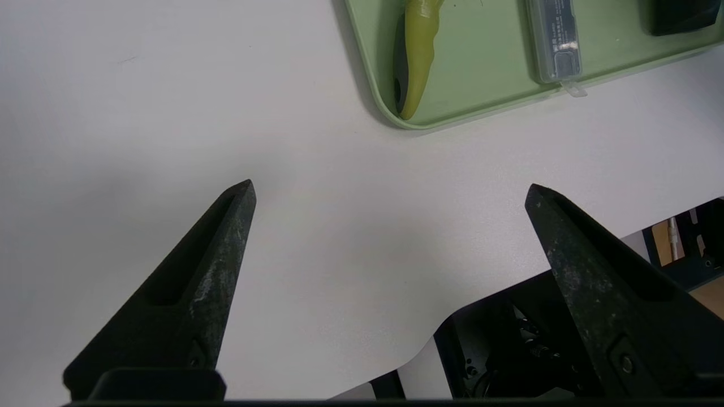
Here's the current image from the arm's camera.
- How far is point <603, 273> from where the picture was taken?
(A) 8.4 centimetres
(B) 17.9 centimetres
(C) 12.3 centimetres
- (A) 8.4 centimetres
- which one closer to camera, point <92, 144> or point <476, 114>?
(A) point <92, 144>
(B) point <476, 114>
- (A) point <92, 144>
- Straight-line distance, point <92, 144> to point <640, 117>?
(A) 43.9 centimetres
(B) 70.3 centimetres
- (A) 43.9 centimetres
